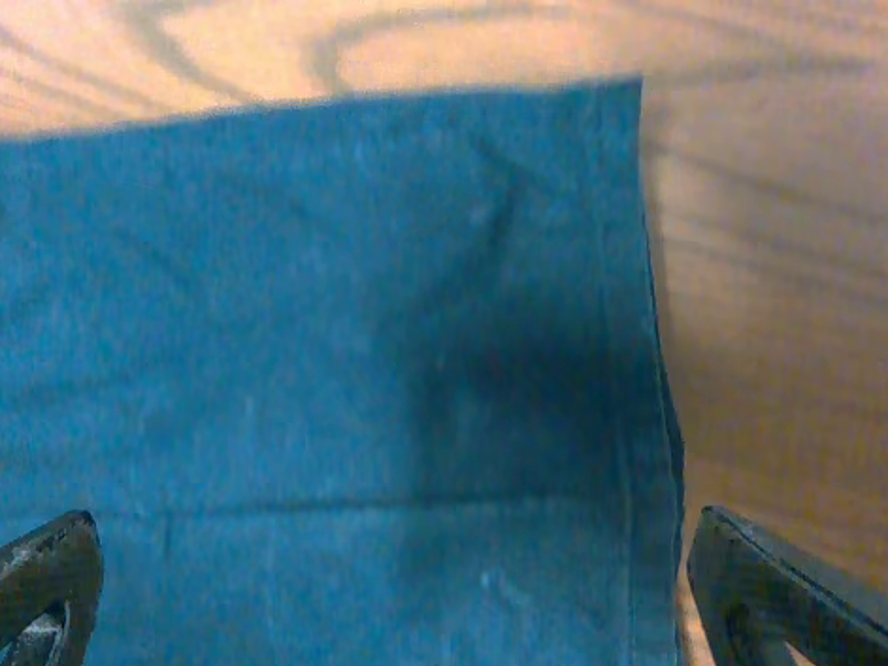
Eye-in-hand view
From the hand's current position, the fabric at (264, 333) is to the left.
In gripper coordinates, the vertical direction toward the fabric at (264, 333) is down.
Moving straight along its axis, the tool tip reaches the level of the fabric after 132 millimetres.
